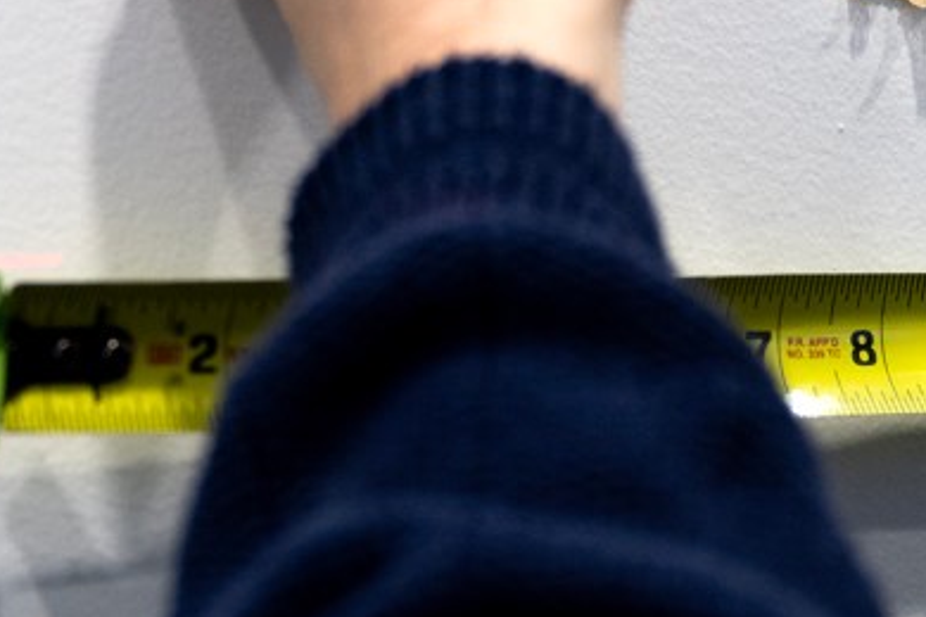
<question>How far is the ribbed knit cuff from where the picture was taken?</question>
<answer>46.3 centimetres.</answer>
